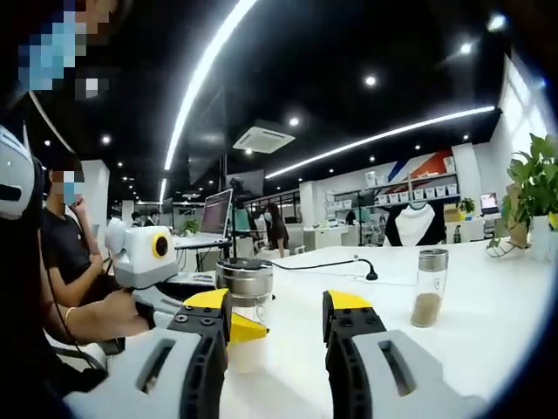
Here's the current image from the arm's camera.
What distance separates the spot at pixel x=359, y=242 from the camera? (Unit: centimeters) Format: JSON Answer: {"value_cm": 399.3}
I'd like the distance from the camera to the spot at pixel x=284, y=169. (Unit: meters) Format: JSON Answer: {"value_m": 5.211}
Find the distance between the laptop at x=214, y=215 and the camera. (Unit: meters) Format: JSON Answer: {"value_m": 0.930}
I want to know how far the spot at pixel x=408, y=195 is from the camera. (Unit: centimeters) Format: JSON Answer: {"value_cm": 386.8}
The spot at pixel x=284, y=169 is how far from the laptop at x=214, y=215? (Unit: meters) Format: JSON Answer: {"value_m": 4.469}
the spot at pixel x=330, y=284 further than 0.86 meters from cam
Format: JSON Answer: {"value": false}
